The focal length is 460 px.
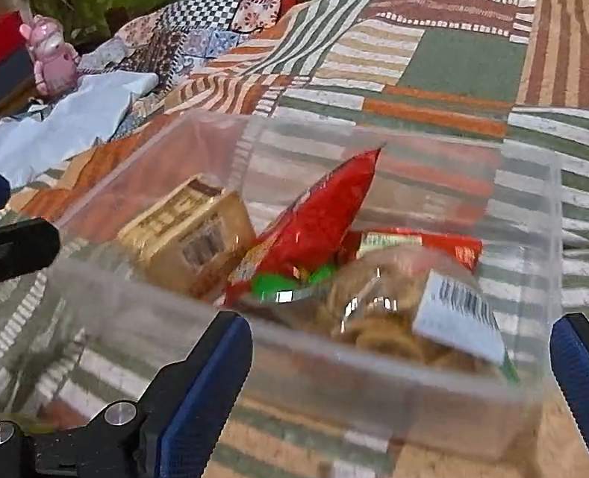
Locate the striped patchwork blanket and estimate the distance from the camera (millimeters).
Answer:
(463, 67), 394 millimeters

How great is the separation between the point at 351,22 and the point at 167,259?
37.3 centimetres

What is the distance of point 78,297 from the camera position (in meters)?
0.24

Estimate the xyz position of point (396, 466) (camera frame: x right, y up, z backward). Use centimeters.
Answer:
(4.1, -10.3, -18.6)

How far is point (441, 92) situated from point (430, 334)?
0.940 feet

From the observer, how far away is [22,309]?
30.7cm

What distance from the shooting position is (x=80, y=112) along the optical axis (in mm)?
829

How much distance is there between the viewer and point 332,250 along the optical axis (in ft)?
0.76

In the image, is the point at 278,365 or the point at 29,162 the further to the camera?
the point at 29,162

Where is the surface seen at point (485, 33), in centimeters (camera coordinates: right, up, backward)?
(19.0, 21.2, -41.2)

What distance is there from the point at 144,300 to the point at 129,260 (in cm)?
6.0

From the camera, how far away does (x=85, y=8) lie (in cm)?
135.1

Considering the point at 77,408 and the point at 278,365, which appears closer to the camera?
the point at 278,365

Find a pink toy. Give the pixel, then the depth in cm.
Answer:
(49,55), 93.7 cm

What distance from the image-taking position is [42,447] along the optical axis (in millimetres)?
72

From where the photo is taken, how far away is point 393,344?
169 mm

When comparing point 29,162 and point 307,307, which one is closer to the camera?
point 307,307

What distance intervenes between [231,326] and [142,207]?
20.4 centimetres

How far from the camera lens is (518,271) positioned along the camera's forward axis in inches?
10.22

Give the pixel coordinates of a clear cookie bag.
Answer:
(403, 314)
